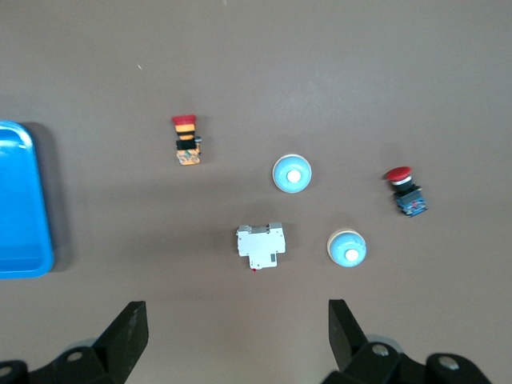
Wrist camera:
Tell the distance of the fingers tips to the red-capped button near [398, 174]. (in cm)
41.4 cm
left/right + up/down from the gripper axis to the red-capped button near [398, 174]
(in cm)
right: 23.9 cm / up: 5.2 cm
